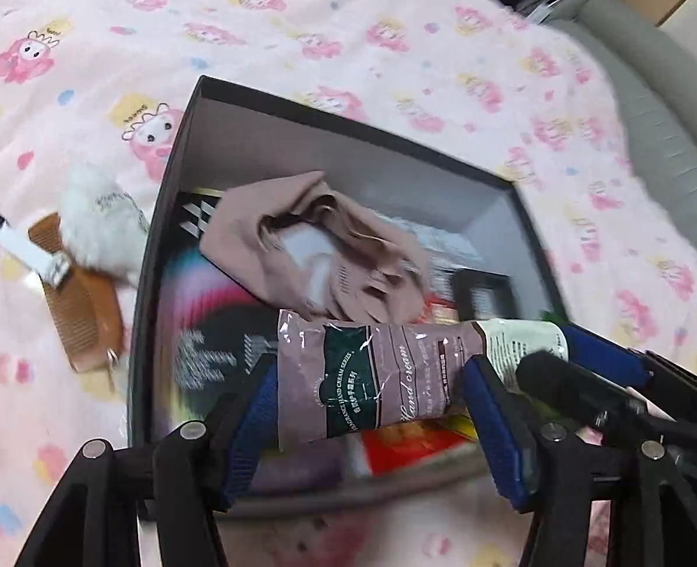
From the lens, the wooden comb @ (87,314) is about 18.6 cm away.
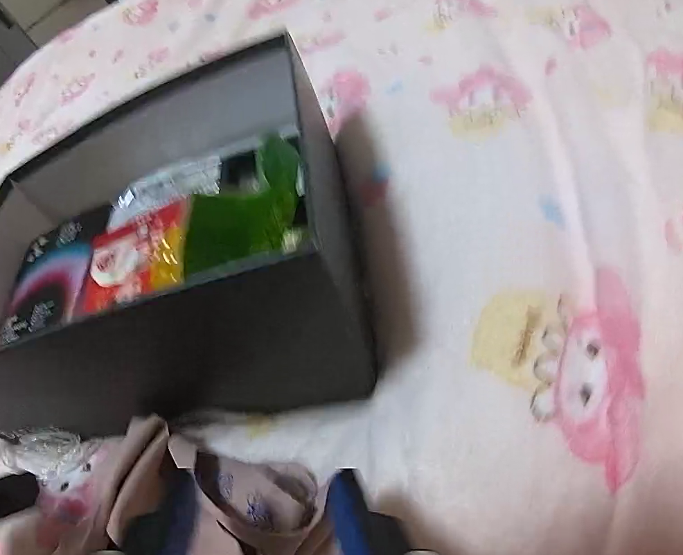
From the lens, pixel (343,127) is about 30.3 cm away.
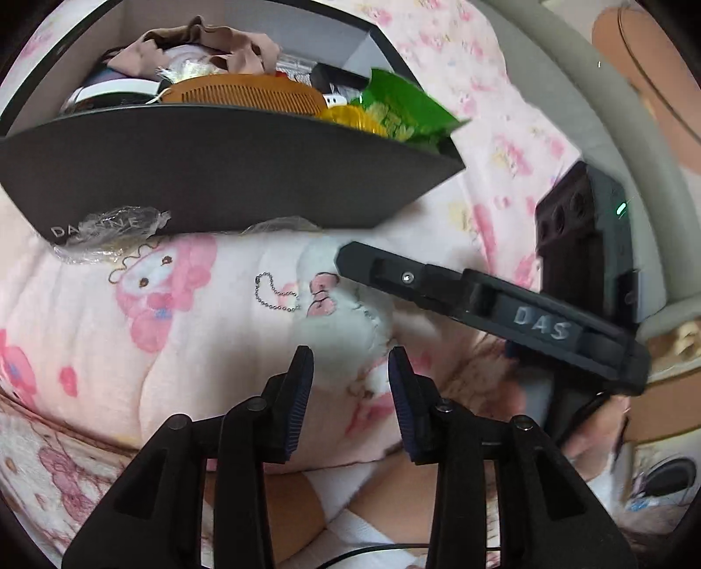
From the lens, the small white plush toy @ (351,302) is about 18.9 cm away.
